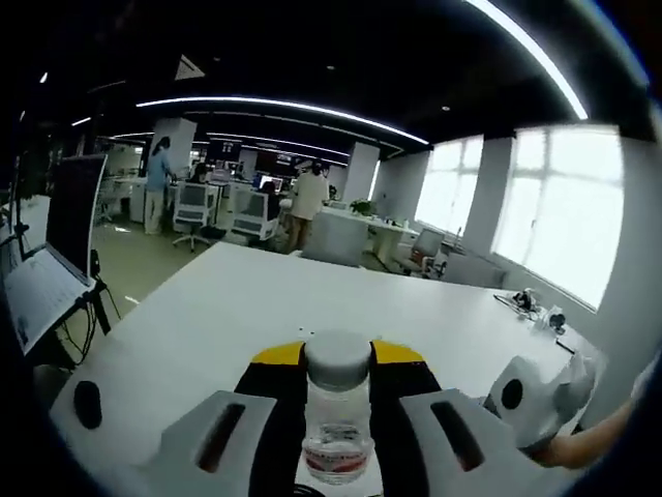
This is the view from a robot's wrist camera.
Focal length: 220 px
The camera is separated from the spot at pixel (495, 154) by 234.5 cm.
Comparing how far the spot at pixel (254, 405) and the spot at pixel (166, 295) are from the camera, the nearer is the spot at pixel (254, 405).
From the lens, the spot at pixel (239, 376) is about 34.7 cm away.
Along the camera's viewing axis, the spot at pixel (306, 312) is 65.1 cm out.
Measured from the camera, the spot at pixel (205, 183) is 250.0 cm away.
